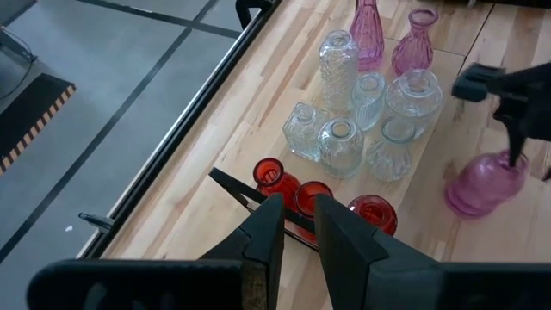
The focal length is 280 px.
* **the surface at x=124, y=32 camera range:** 91.5 in
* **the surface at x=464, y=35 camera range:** 21.5 in
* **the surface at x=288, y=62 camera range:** 24.1 in
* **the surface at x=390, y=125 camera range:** 12.6 in
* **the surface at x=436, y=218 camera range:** 16.1 in
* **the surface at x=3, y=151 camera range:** 76.0 in
